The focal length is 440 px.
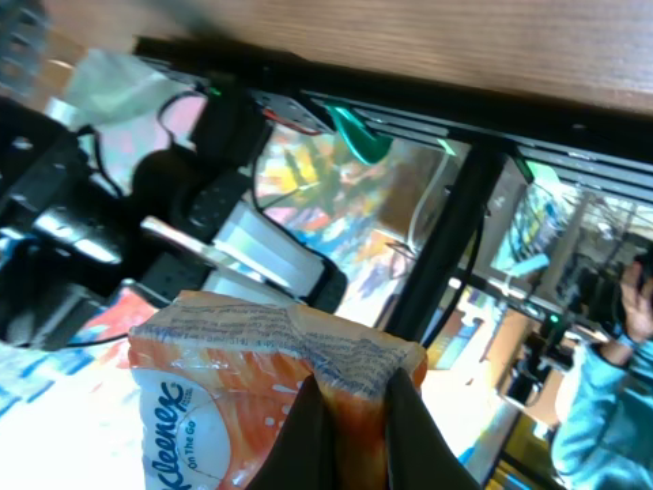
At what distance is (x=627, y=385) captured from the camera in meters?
1.13

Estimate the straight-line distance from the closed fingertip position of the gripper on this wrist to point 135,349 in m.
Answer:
0.06

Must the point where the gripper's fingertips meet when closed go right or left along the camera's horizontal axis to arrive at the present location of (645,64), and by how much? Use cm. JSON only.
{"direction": "right", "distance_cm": 11.4}

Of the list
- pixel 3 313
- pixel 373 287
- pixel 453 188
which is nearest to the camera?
pixel 453 188

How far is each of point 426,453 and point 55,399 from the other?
3.954 feet

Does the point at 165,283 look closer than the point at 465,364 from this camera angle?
Yes

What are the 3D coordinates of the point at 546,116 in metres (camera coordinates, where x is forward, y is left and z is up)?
(0.222, -0.114, 0.066)

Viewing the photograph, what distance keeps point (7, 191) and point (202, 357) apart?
0.19 m

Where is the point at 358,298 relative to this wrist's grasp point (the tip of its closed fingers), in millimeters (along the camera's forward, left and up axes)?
(1726, -130, -187)

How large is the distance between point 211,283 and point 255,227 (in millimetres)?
70

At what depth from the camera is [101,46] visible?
71.6 centimetres

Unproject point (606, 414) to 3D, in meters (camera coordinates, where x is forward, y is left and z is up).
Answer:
(1.158, -0.760, -0.461)

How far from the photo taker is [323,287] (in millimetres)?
579

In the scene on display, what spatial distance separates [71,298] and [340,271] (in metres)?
0.34

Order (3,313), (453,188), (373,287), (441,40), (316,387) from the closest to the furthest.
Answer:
(316,387)
(441,40)
(453,188)
(3,313)
(373,287)

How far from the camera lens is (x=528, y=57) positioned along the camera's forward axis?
0.616 feet

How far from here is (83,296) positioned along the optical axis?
349mm

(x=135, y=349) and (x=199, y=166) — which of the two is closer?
(x=135, y=349)

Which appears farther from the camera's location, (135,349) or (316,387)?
(135,349)

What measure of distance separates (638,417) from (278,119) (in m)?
1.25

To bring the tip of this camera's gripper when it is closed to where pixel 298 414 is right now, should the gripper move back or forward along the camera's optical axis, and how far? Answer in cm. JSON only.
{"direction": "back", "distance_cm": 2.1}

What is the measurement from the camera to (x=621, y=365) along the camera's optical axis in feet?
3.68

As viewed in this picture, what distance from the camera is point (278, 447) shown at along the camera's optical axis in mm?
66

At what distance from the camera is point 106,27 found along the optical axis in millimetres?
554

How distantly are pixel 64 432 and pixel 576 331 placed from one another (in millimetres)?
1348

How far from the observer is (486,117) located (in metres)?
0.24

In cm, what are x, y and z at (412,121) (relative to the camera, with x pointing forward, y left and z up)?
(28.6, -5.7, 8.1)
